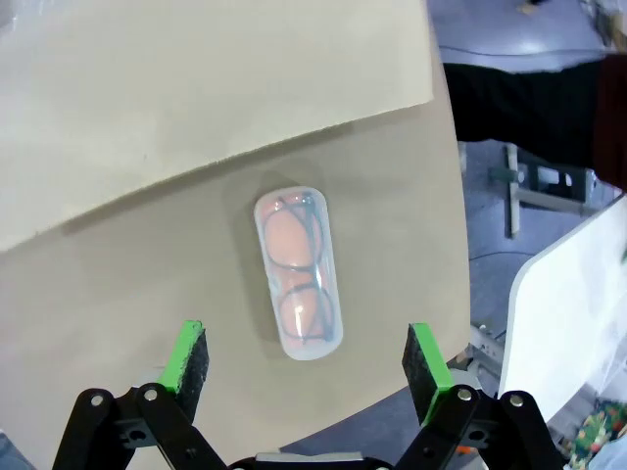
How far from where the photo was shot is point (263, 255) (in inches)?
12.01

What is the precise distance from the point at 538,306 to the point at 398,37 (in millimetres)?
524

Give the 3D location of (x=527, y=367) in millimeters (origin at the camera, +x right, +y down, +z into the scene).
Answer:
(419, 247, 577)

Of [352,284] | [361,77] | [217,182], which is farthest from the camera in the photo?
[352,284]

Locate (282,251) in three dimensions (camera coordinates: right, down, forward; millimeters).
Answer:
(-27, 8, 309)

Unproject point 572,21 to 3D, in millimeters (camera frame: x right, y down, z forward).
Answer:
(1878, -1605, 1695)

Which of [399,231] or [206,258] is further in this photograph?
[399,231]

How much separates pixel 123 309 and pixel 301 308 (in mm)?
163

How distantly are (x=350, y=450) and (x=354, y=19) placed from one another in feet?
5.90

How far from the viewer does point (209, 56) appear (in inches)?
6.96

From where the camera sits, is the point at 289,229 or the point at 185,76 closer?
the point at 185,76

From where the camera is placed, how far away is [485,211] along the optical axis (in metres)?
1.54

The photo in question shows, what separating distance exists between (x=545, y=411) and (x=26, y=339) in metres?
1.04

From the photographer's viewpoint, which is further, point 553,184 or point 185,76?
point 553,184

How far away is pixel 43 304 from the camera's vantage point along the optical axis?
0.24 meters

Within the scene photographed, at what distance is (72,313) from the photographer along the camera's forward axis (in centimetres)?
25.3

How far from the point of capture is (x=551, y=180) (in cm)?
152.3

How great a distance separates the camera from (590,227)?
567mm

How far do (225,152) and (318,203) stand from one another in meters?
0.12

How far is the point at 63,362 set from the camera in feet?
0.84

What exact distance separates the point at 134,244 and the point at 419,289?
29.7cm

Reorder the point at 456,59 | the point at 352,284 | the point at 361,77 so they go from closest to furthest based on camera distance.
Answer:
the point at 361,77
the point at 352,284
the point at 456,59

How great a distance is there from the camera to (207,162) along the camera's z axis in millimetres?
206
